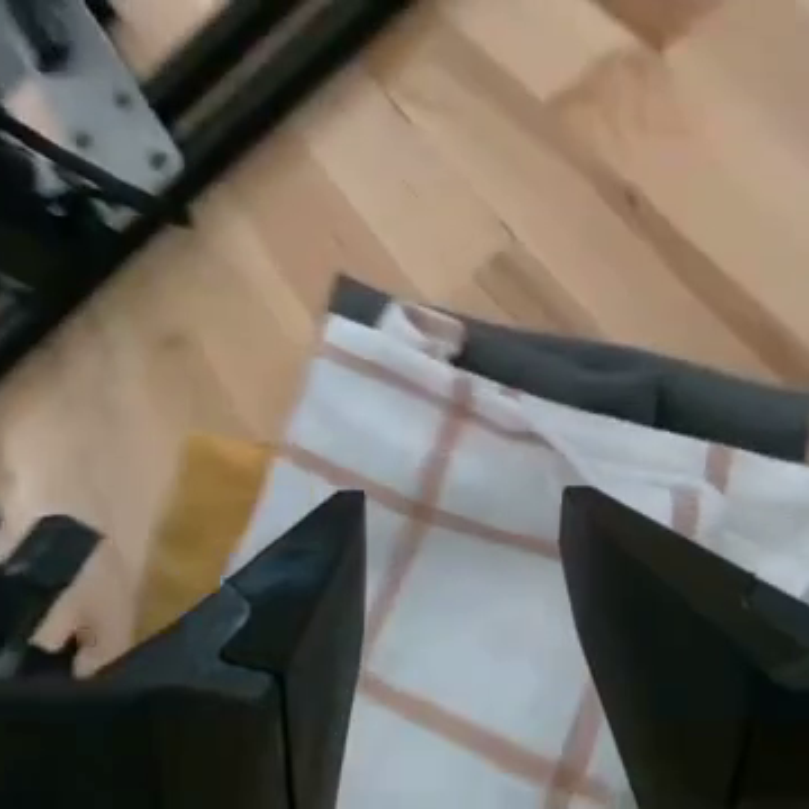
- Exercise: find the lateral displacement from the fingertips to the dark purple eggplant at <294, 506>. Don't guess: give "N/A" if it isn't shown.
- N/A
